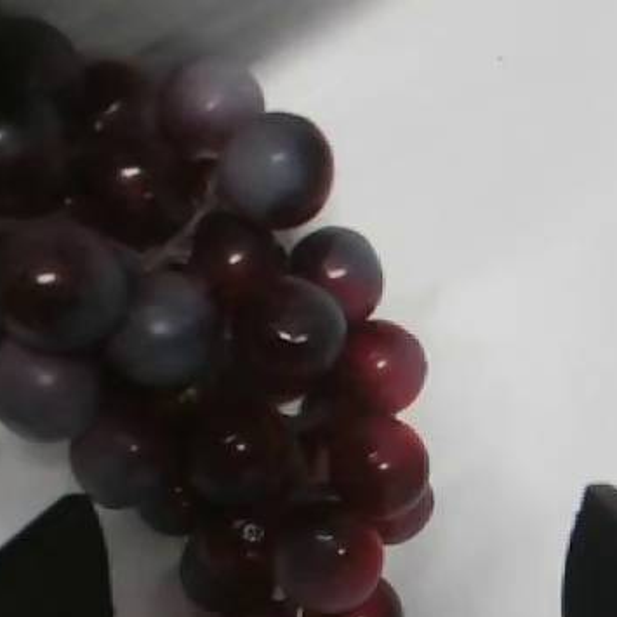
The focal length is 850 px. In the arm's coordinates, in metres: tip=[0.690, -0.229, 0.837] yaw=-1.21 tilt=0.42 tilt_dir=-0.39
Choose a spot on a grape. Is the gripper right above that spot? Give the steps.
Grape: at (230, 435)
Going straight down, the gripper lands at: (336, 556)
Offset right in the picture ≈ -0.015 m
Offset up in the picture ≈ 0.019 m
Picture right, in the arm's axes = (cos(yaw), sin(yaw)) = (cos(-1.21), sin(-1.21)) = (0.353, -0.936)
Picture up, in the arm's axes = (-sin(yaw), cos(yaw)) = (0.936, 0.353)
Move = offset right × picture right + offset up × picture up = -0.015 × (0.353, -0.936) + 0.019 × (0.936, 0.353) = (0.012, 0.021) m
Goal = tip + move = (0.690, -0.229) + (0.012, 0.021) = (0.702, -0.208) m
Distance to move = √(0.012² + 0.021²) = 0.024 m
Lined up (within 0.02 m)? 0.024 ≥ 0.02, so no
